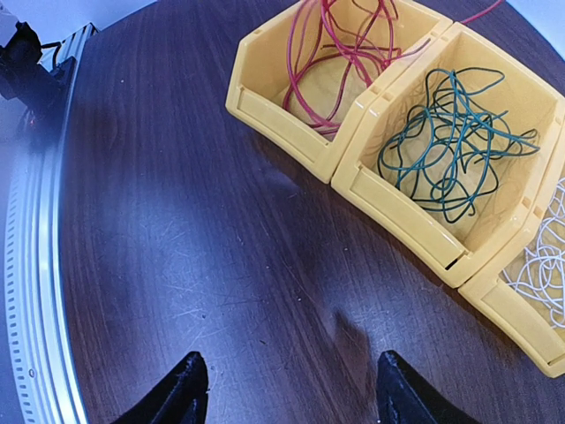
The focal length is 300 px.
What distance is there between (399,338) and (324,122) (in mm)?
192

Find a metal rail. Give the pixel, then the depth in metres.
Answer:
(36, 291), 0.257 metres

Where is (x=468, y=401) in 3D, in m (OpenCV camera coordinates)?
(0.142, 0.150, 0.172)

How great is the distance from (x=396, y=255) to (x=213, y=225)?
153 millimetres

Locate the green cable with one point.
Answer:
[449,133]

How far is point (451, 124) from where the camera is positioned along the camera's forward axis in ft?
0.791

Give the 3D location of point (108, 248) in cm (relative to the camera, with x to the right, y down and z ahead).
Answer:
(-17.7, 3.8, 25.9)

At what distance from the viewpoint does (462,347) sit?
0.616 ft

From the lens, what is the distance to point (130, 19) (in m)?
0.403

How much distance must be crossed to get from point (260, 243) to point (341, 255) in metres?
0.064

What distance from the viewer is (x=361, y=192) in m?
0.205

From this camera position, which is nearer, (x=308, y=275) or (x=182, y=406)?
(x=182, y=406)

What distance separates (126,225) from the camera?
0.866 ft

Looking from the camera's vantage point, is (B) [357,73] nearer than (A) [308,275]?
No

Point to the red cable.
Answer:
(340,53)

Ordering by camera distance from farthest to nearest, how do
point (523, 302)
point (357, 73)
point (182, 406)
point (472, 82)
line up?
point (357, 73)
point (472, 82)
point (523, 302)
point (182, 406)

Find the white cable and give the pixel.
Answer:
(546, 264)

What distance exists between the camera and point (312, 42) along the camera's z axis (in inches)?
10.54

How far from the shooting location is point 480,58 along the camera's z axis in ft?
0.648

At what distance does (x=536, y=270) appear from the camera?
18.7cm

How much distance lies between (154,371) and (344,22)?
15.06 inches
